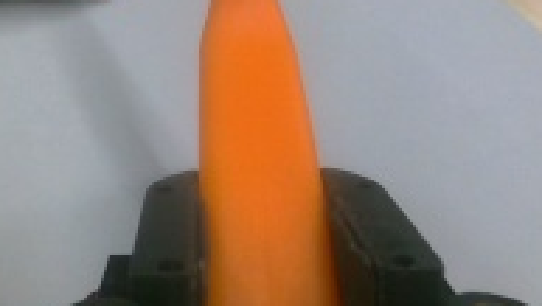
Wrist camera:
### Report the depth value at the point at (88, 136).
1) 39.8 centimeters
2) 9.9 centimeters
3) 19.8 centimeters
3) 19.8 centimeters

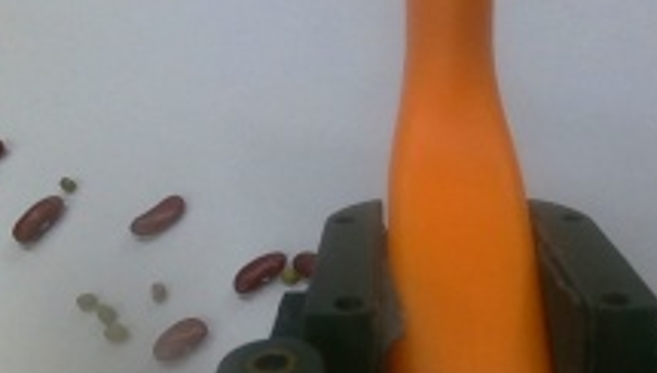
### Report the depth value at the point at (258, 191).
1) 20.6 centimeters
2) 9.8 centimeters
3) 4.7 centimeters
1) 20.6 centimeters

